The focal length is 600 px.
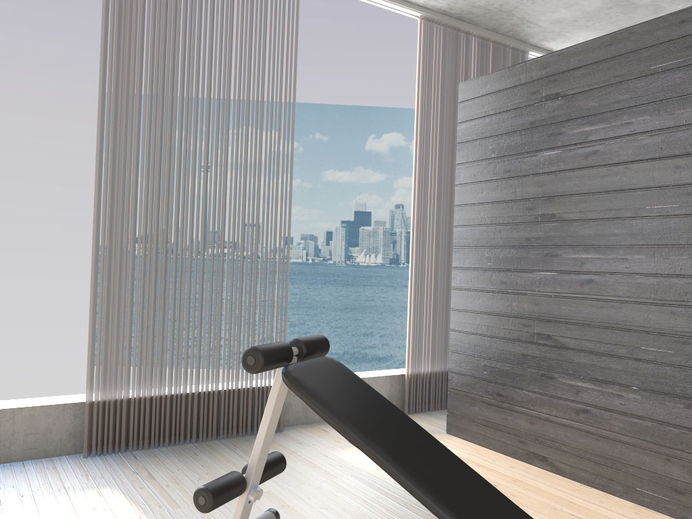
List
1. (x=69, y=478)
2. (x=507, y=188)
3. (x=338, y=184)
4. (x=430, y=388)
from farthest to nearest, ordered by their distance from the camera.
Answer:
(x=338, y=184), (x=430, y=388), (x=507, y=188), (x=69, y=478)

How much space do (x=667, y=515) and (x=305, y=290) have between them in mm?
30447

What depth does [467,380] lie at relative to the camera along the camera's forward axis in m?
3.52

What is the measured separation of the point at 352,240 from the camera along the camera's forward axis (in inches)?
1295

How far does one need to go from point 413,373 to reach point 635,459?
65.7 inches

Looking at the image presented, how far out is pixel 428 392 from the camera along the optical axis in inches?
164

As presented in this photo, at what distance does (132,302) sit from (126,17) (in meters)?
1.47

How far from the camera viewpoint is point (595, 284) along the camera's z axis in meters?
2.84

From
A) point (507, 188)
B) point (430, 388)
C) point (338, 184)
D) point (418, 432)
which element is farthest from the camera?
point (338, 184)

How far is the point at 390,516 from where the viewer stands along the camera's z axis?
241 cm

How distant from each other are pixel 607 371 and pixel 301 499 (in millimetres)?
1504

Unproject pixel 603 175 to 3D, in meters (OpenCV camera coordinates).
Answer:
(1.22, -0.40, 2.83)

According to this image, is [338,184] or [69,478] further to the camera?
[338,184]

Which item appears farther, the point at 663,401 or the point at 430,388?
the point at 430,388

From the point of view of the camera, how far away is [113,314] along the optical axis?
10.0 feet

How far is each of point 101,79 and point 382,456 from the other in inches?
93.1

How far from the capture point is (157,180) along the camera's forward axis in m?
3.14

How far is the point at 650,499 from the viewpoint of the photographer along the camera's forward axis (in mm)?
2582

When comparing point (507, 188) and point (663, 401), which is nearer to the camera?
point (663, 401)

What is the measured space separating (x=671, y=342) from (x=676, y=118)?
950 millimetres

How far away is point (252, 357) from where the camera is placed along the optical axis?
1782 mm

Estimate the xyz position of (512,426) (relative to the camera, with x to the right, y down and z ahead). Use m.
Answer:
(0.90, 0.90, 3.23)

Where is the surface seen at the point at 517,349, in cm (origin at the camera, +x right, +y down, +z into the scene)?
(92, 48, 322)
